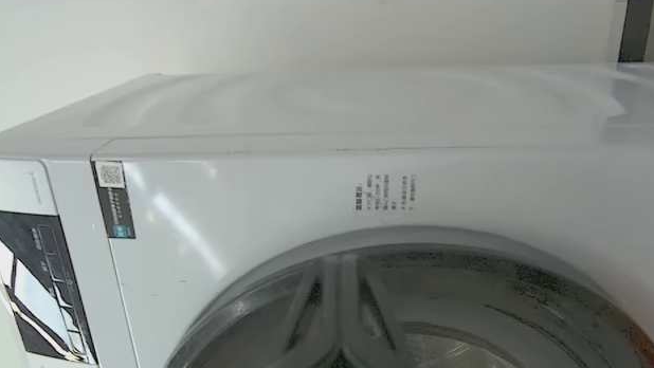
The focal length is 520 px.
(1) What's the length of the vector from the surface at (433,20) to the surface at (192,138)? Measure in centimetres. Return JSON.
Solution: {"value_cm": 64.0}
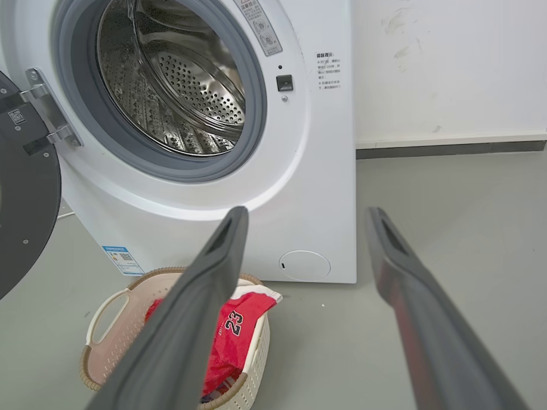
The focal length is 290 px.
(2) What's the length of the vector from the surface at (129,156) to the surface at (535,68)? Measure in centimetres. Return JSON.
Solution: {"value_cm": 114.9}
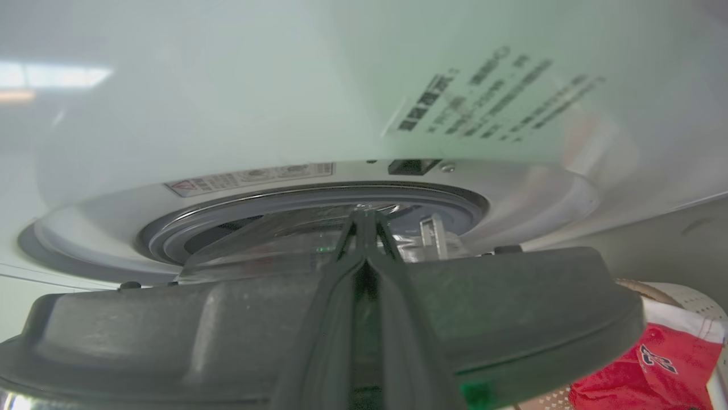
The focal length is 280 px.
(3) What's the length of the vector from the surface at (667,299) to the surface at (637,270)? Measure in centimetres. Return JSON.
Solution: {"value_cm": 4.6}
